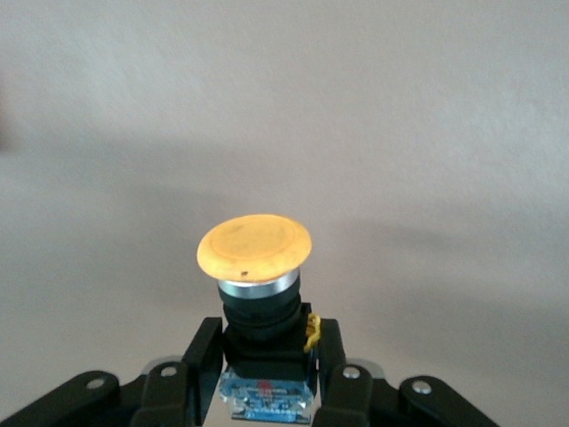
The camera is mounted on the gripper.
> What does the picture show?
A black gripper is holding a yellow-topped push button in front of a plain grey surface.
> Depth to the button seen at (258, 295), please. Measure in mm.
124 mm
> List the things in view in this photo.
A yellow mushroom-shaped push button with a black body and a clear bluish block at its base, two black gripper fingers, and a plain grey surface.
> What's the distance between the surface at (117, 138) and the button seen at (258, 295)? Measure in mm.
193 mm
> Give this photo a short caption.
Robot gripper holding a yellow push button
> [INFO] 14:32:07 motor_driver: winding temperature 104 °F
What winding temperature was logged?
104 °F
